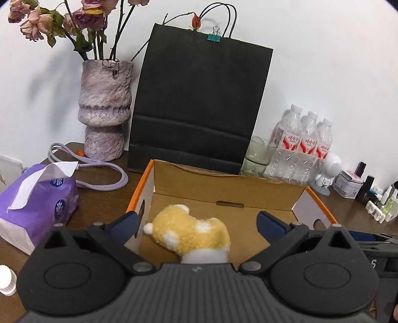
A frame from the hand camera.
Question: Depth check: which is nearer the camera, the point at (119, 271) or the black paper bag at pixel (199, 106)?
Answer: the point at (119, 271)

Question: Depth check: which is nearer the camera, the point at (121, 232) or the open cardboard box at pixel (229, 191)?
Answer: the point at (121, 232)

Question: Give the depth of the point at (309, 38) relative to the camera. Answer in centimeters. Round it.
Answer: 37 centimeters

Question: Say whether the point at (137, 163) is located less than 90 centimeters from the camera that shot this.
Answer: yes

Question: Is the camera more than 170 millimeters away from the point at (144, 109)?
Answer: yes

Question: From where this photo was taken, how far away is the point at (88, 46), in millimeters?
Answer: 284 millimeters

